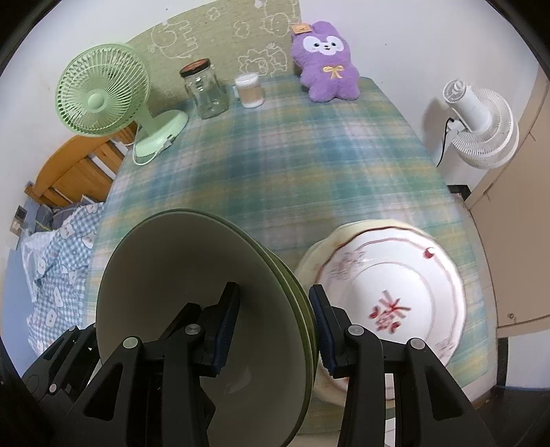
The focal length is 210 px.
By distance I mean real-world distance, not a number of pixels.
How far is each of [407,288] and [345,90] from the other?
417mm

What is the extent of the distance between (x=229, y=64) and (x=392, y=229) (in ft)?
1.82

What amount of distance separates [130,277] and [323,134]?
37.1cm

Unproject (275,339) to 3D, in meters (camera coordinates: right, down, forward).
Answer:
(0.001, 0.056, 0.105)

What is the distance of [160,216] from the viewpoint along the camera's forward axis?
0.10 meters

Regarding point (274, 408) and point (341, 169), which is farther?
point (341, 169)

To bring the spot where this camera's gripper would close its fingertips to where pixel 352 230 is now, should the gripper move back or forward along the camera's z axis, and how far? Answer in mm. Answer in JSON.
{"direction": "forward", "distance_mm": 93}

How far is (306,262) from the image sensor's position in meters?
0.22

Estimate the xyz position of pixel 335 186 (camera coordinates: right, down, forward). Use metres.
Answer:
(0.092, -0.073, 0.301)

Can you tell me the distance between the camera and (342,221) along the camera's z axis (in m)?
0.28

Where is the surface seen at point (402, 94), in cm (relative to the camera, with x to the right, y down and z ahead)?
(42.1, -46.4, 48.3)

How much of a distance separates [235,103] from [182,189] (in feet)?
0.91

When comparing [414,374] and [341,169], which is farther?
[341,169]

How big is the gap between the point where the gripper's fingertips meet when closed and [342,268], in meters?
0.10

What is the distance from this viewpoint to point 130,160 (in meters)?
0.45

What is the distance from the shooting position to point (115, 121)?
296mm

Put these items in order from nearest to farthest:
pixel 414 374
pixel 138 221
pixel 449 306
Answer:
pixel 414 374 → pixel 449 306 → pixel 138 221

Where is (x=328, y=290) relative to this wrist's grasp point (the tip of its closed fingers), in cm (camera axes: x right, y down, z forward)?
(5.2, 1.7, 6.8)

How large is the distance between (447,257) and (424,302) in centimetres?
5.7

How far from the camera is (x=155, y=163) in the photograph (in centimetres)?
40.9

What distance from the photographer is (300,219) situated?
289 mm

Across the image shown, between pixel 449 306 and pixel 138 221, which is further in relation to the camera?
pixel 138 221

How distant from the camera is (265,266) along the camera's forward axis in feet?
0.26

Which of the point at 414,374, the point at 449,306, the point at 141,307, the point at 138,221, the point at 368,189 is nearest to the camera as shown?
the point at 414,374

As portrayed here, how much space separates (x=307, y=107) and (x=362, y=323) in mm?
424

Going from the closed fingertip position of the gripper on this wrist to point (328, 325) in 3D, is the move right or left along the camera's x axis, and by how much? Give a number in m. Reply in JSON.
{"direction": "right", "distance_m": 0.022}

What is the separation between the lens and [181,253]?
0.378 feet
